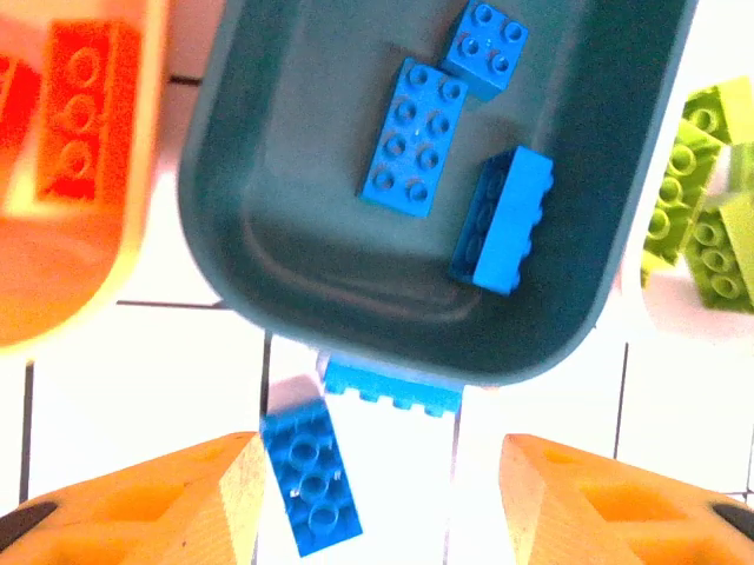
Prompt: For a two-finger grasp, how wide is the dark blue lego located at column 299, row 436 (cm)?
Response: 3.0 cm

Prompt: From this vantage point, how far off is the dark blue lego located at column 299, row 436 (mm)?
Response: 206 mm

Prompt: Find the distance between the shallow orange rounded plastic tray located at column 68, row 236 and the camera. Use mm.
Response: 196 mm

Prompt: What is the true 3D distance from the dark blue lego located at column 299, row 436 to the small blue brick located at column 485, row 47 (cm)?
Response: 19.5 cm

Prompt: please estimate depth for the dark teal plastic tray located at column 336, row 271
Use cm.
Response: 22.3 cm

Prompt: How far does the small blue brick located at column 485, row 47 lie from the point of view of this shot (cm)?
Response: 21.2 cm

